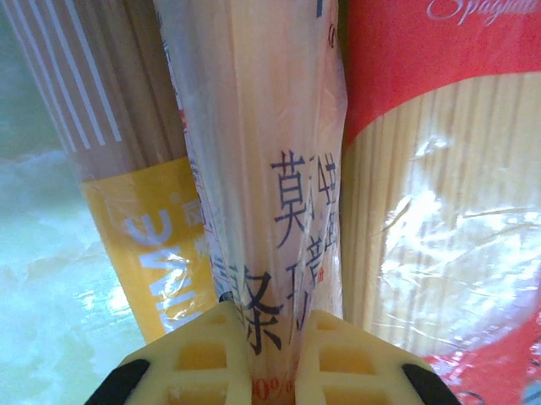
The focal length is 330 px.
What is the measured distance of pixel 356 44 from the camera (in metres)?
0.10

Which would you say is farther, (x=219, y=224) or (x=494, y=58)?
(x=494, y=58)

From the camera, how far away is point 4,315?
0.459ft

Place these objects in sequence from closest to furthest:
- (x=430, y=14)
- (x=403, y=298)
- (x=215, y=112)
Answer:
(x=215, y=112)
(x=430, y=14)
(x=403, y=298)

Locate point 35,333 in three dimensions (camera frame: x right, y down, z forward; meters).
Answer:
(-0.104, 0.058, 0.146)

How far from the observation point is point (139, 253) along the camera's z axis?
4.75 inches

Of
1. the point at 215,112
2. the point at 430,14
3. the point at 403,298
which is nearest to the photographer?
the point at 215,112

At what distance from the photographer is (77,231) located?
0.459 ft

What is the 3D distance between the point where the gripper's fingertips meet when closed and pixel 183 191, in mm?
52

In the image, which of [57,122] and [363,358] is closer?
[363,358]

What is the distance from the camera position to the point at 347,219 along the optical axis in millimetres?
123

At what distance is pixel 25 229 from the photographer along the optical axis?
0.13 meters

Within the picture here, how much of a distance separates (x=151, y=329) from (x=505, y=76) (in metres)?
0.15

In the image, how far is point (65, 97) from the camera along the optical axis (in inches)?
4.17

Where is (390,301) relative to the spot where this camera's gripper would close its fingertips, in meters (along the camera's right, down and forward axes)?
(0.046, 0.009, 0.035)

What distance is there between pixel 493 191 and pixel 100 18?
0.14 metres

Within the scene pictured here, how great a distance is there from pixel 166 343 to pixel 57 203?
3.81 inches

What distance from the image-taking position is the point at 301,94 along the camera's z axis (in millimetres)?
69

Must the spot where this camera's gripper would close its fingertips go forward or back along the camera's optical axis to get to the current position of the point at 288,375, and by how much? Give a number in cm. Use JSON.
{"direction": "back", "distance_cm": 2.6}

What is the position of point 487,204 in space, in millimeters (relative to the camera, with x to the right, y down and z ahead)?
(81, 1, 123)

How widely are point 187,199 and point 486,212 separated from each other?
0.11 m

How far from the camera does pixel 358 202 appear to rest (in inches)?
4.67

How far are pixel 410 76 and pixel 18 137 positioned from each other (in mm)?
141

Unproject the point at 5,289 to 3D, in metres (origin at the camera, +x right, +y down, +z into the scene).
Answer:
(-0.111, 0.037, 0.137)

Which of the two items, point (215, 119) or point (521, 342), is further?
point (521, 342)

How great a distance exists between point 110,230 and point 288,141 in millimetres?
85

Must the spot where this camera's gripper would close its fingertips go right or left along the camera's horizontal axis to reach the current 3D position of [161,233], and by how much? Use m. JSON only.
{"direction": "left", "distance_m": 0.040}
